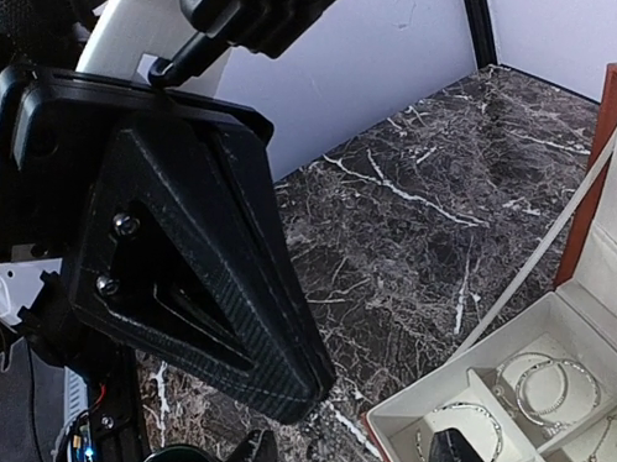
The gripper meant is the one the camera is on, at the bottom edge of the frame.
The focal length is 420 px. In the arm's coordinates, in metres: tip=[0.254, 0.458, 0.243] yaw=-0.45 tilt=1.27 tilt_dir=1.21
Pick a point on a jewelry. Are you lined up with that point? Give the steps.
Jewelry: at (480, 409)
Going straight down, the gripper lands: below the picture
Gap right in the picture ≈ 0.036 m
Gap up in the picture ≈ 0.091 m
Picture right, in the arm's axes = (cos(yaw), sin(yaw)) = (cos(-0.45), sin(-0.45)) = (0.900, -0.435)
Picture up, in the arm's axes = (-sin(yaw), cos(yaw)) = (0.435, 0.900)
Move = gap right · picture right + gap up · picture up = 0.036 · (0.900, -0.435) + 0.091 · (0.435, 0.900) = (0.072, 0.066) m
New position = tip + move = (0.254, 0.458) + (0.072, 0.066) = (0.326, 0.524) m
Length of the move = √(0.072² + 0.066²) = 0.098 m
Lined up (within 0.02 m)? 0.098 ≥ 0.02, so no
